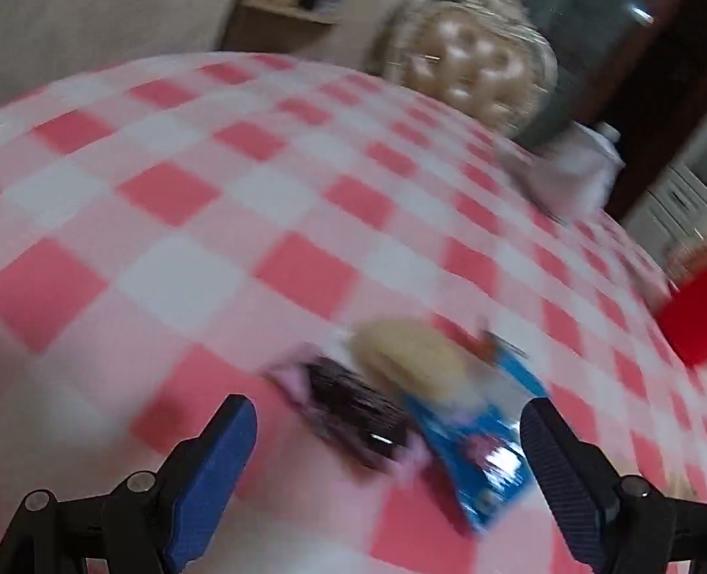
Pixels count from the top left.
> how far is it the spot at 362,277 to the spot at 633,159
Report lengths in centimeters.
252.5 centimeters
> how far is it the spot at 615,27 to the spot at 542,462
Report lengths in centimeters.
208.6 centimeters
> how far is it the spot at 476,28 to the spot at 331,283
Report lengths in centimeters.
117.9 centimeters
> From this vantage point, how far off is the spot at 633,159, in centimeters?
197.2 centimeters
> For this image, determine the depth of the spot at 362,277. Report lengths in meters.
0.280 meters
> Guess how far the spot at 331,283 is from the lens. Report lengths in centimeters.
26.2 centimeters
